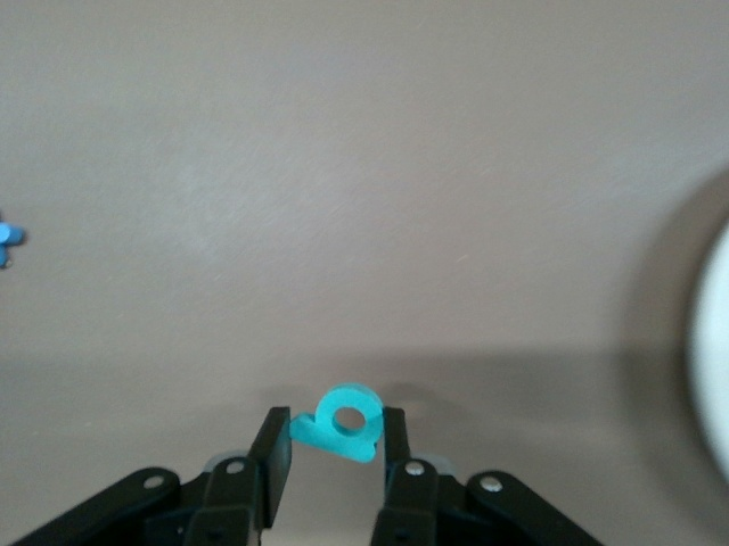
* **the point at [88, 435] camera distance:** 20.7 centimeters
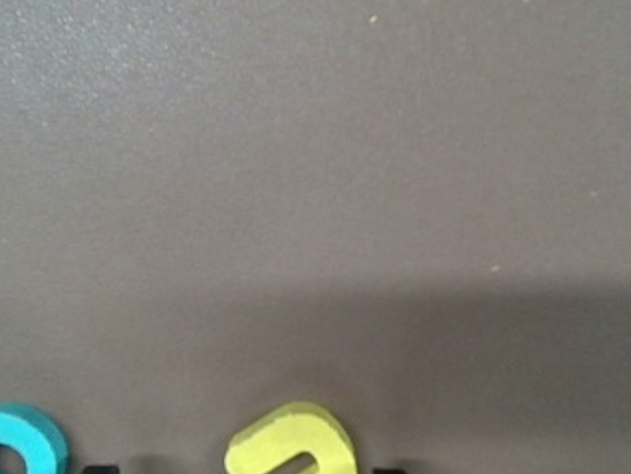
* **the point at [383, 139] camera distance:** 16.1 centimeters
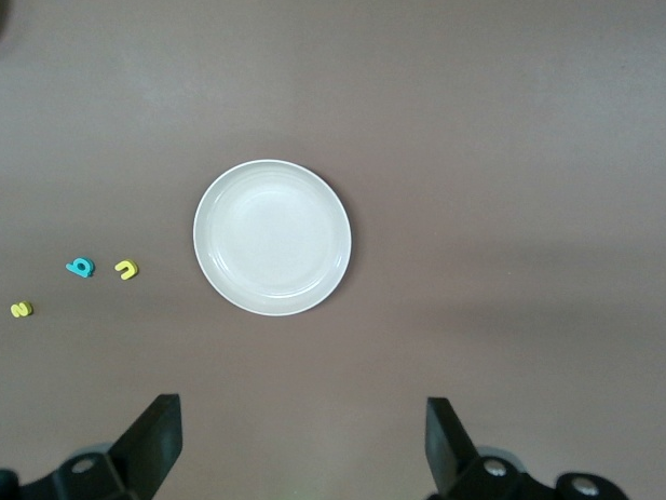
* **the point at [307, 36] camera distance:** 48.7 centimeters
